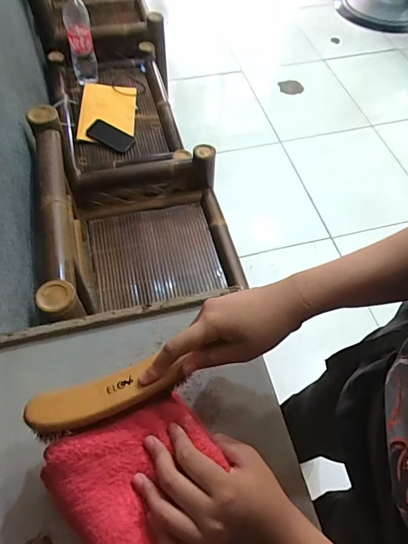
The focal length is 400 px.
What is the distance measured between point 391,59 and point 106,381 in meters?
2.33

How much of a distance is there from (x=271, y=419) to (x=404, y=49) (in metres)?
2.35

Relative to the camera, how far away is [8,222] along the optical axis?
73.6cm

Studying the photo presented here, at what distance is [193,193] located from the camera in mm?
1267

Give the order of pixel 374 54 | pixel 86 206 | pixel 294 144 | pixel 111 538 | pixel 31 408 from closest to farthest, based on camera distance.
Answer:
pixel 111 538 < pixel 31 408 < pixel 86 206 < pixel 294 144 < pixel 374 54

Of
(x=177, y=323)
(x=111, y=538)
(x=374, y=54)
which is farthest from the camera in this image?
(x=374, y=54)

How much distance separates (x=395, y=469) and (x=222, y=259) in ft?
3.01

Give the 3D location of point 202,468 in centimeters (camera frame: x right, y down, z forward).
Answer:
(-0.1, 15.6, 31.9)

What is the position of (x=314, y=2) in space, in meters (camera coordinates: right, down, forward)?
(0.598, -1.458, 2.159)

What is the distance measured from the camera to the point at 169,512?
30.8 centimetres

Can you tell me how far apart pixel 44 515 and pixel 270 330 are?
261 millimetres

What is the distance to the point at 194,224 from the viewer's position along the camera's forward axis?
1.23 meters

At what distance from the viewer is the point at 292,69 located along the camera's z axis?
79.88 inches

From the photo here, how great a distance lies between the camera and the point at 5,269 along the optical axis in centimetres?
66.9

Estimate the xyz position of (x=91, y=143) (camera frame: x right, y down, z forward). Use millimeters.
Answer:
(-367, -421, 1313)

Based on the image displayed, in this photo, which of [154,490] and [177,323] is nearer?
[154,490]

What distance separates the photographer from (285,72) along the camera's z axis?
2.03 metres

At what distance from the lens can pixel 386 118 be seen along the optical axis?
1900mm

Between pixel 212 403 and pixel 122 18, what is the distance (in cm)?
177.2

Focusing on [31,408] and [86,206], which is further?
[86,206]

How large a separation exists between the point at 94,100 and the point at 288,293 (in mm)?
1231

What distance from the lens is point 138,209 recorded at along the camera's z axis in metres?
1.25

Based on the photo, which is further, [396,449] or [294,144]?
[294,144]
